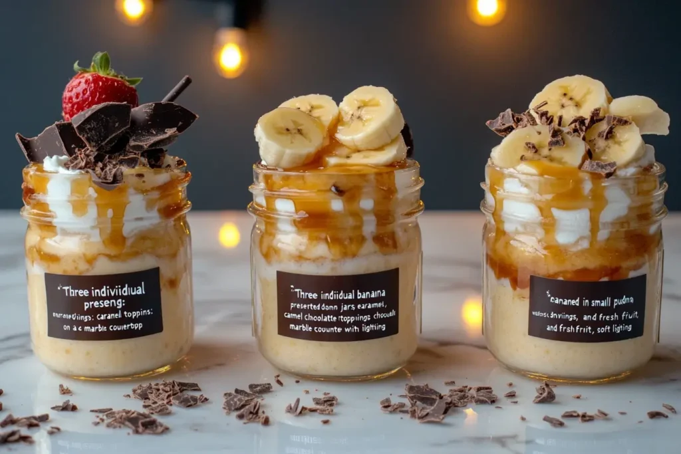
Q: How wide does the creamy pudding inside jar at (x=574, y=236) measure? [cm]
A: 8.0 centimetres
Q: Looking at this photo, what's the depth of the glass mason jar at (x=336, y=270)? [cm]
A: 55.6 centimetres
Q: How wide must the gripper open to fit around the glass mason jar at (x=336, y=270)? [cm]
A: 7.7 centimetres
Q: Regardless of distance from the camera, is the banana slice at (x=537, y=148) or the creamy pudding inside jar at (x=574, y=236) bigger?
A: the creamy pudding inside jar
